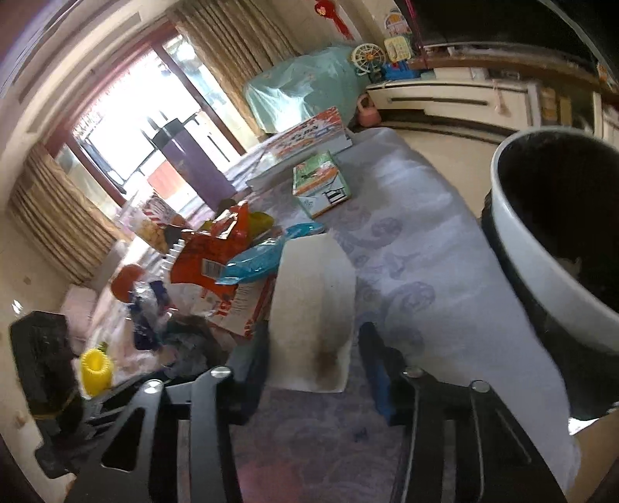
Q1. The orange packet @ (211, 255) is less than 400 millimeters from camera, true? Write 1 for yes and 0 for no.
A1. 1

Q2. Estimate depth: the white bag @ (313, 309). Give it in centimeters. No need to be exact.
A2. Depth: 10 centimeters.

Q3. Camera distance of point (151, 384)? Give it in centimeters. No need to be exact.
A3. I'd say 6 centimeters.

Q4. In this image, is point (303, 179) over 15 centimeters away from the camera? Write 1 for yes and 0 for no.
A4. 1

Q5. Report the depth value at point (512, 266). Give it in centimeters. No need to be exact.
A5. The depth is 9 centimeters.

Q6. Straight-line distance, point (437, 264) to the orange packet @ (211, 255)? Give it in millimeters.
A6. Somewhere around 158 millimeters.

